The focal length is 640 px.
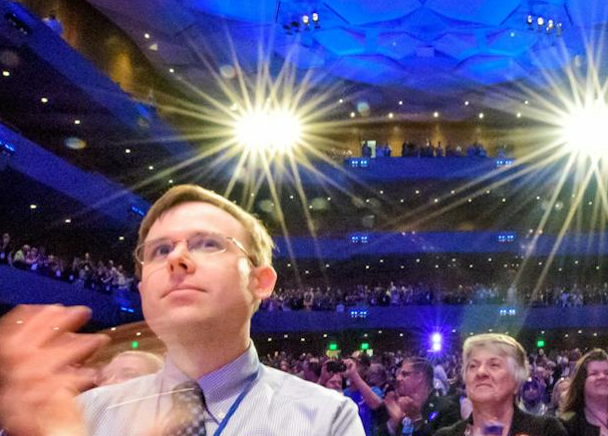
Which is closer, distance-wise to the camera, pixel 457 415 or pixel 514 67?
pixel 457 415

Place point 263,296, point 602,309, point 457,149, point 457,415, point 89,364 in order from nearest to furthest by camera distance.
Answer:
1. point 89,364
2. point 263,296
3. point 457,415
4. point 602,309
5. point 457,149

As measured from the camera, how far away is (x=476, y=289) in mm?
26450

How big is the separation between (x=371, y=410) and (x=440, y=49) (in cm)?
1885

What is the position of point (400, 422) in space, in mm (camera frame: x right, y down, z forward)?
(755, 1619, 4921)

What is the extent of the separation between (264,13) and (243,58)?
285 centimetres

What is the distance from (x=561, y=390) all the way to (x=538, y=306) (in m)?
18.2

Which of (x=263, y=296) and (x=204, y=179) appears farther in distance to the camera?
(x=204, y=179)

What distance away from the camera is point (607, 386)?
393cm

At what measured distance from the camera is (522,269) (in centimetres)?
2716

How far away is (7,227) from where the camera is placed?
20.1 meters

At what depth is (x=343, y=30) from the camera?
74.4 feet

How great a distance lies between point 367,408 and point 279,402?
541cm

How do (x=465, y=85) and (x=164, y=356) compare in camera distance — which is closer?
(x=164, y=356)

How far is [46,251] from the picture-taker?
69.1 ft

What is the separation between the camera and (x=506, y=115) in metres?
27.4

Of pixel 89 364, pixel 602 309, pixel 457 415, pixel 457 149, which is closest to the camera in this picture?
pixel 89 364

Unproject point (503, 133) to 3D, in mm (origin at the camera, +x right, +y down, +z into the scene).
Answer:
(9016, -3847, 28409)

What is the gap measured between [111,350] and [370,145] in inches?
1025

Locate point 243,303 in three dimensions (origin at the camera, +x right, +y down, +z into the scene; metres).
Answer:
(-0.12, 0.19, 1.47)

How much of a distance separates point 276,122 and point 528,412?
81.2ft

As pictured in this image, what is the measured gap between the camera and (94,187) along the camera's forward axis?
20051 millimetres

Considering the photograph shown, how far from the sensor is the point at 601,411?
3.90m
